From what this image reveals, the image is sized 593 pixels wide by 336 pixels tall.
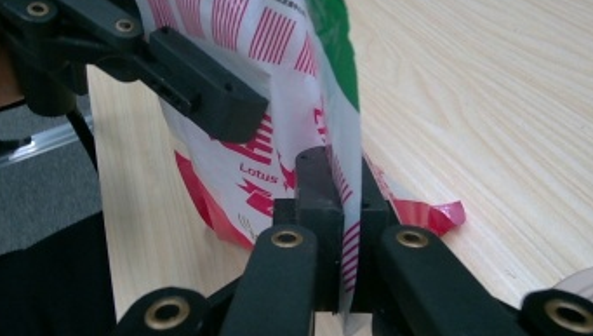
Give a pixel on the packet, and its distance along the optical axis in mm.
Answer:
(272, 51), 111 mm

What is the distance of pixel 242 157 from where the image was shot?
14.0 cm

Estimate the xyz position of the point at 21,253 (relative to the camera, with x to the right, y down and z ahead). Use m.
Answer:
(-0.245, 0.076, 0.335)

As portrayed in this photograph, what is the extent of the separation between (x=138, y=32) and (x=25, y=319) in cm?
28.6

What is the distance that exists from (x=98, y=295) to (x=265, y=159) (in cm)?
25.1

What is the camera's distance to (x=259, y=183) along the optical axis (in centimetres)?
14.4

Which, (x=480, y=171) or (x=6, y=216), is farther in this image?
(x=6, y=216)

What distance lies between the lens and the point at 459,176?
23.9 centimetres

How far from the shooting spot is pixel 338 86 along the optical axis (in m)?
0.074

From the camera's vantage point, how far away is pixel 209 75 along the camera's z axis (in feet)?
0.377

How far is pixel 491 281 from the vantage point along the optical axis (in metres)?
0.198

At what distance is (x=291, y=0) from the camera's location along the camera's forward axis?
0.103 meters

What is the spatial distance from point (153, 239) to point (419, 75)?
0.231 meters

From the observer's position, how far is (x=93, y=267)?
318 mm

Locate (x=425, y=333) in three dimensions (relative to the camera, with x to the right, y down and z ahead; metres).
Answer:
(0.018, 0.023, 0.054)

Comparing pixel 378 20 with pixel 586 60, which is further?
pixel 378 20

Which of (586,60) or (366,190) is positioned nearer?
(366,190)
